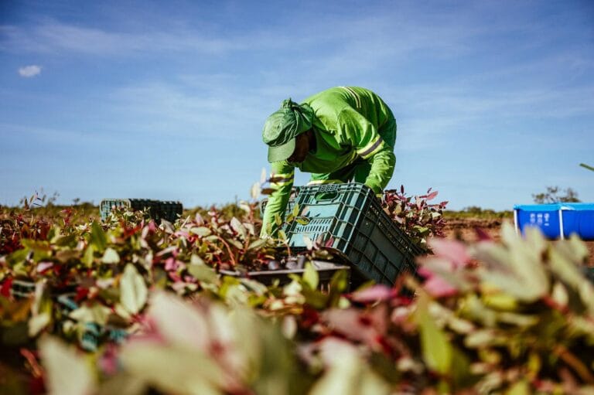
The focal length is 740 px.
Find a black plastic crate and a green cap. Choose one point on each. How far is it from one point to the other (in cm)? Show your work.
Black plastic crate: pixel (354, 230), depth ≈ 253.0 cm
Green cap: pixel (285, 129), depth ≈ 317.6 cm
Difference across the image ≈ 47.6 cm
Depth difference = 317.6 - 253.0 = 64.6 cm
Distance = √(difference across the image² + depth difference²) = √(47.6² + 64.6²) = 80.2 cm
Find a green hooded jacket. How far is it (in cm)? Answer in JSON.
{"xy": [339, 145], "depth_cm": 340.2}
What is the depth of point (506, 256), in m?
1.593
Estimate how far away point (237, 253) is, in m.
2.124
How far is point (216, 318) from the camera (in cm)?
149.4
